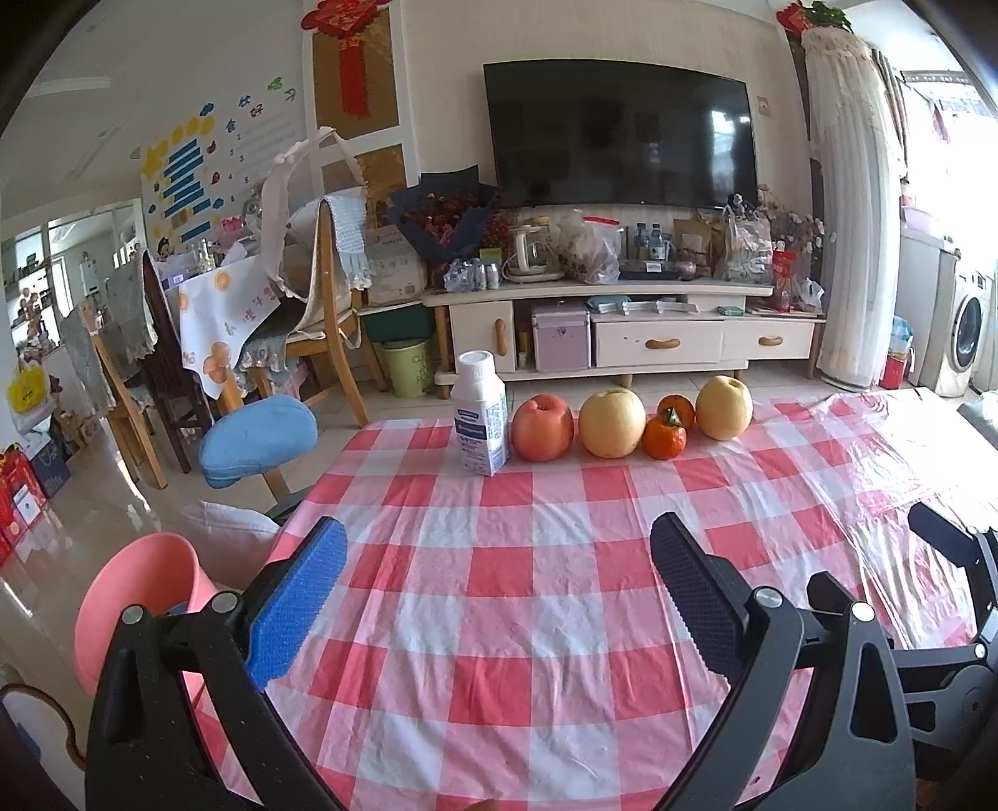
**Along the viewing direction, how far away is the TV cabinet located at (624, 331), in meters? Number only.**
1.400

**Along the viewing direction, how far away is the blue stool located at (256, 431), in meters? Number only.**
0.629

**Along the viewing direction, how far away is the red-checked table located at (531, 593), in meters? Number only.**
0.289

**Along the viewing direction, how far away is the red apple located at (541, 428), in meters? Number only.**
0.420

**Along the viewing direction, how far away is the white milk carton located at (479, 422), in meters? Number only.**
0.398

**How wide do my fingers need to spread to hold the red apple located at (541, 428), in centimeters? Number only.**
7.2

